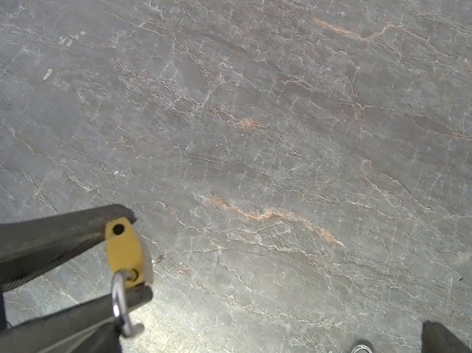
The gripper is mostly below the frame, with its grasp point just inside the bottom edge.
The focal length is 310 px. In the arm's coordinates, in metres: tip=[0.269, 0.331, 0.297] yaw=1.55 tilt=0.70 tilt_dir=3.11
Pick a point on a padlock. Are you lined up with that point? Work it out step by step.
Padlock: pixel (124, 251)
Spot straight below the gripper: (265, 268)
Error right in the picture: about -0.052 m
Error up in the picture: about 0.024 m
Picture right, in the arm's axes = (cos(yaw), sin(yaw)) = (cos(1.55), sin(1.55)) = (0.021, 1.000)
Picture up, in the arm's axes = (-sin(yaw), cos(yaw)) = (-1.000, 0.021)
Move = error right * picture right + error up * picture up = -0.052 * (0.021, 1.000) + 0.024 * (-1.000, 0.021) = (-0.025, -0.051) m
Goal = tip + move = (0.269, 0.331) + (-0.025, -0.051) = (0.244, 0.280) m
Length of the move = sqrt((-0.025)^2 + (-0.051)^2) = 0.057 m
Lined up (within 0.02 m)? 0.057 >= 0.02, so no
